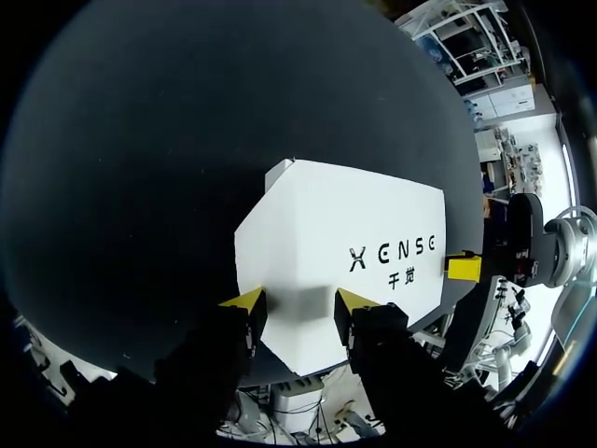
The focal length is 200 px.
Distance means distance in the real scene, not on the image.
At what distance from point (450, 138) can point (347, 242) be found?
15.21 inches

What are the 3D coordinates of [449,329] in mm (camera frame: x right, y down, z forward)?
(897, 662, 793)

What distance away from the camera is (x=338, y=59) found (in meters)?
0.174

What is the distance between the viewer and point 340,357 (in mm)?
121

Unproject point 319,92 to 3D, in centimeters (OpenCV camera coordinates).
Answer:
(1.8, -12.1, 16.1)

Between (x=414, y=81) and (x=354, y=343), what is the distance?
0.408m

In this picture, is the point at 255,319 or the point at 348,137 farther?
the point at 348,137

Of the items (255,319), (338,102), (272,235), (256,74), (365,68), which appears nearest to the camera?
(255,319)

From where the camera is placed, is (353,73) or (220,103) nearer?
(220,103)

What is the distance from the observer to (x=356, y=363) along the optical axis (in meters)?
0.068

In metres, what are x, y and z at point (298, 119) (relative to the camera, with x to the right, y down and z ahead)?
(-0.002, -0.084, 0.151)

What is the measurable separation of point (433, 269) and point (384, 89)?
235 mm

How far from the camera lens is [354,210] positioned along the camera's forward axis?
0.125 m

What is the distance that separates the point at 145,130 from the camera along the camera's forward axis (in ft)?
0.326

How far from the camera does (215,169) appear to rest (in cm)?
12.4

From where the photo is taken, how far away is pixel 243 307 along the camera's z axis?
3.41 inches

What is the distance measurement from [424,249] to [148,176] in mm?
239

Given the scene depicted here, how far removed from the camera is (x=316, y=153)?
15.8cm

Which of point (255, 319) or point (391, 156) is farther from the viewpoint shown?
point (391, 156)

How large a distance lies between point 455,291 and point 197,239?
47.4 cm

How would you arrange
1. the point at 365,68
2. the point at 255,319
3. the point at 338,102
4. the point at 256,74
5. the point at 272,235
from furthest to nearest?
the point at 365,68
the point at 338,102
the point at 256,74
the point at 272,235
the point at 255,319

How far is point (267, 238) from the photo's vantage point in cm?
11.7

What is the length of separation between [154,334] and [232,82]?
0.208 m
